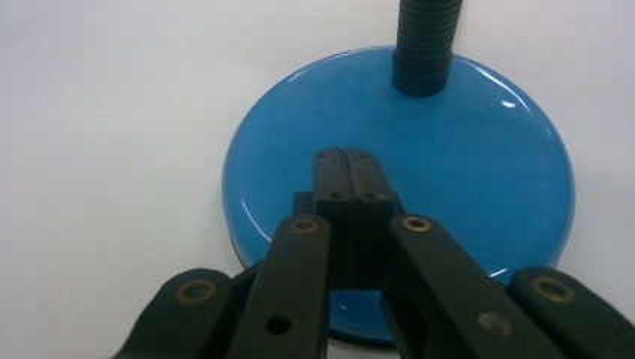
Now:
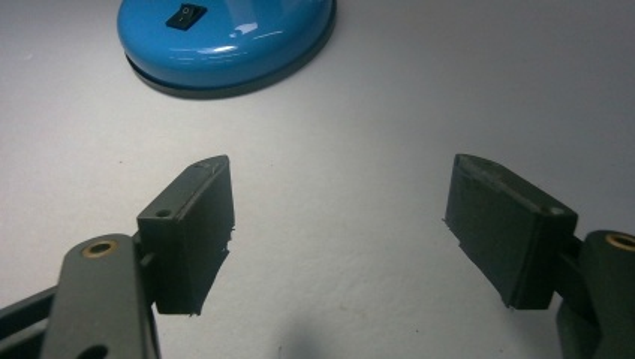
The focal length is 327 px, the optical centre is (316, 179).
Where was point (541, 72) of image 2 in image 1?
out of view
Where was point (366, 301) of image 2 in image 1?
out of view
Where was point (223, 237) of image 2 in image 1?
on the gripper
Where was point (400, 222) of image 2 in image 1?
out of view
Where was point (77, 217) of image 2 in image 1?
out of view
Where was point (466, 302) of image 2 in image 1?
out of view
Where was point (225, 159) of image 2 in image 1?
on the gripper
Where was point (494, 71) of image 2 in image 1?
out of view
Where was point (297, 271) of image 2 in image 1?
out of view
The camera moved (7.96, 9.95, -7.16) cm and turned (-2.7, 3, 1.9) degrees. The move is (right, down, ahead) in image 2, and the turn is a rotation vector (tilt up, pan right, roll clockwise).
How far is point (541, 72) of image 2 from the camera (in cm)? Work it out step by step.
Match in image 1: out of view, so can't triangulate
Depth by eye ~ 17.5 cm
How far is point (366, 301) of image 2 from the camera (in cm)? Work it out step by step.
Match in image 1: out of view, so can't triangulate
Depth by eye ~ 12.4 cm
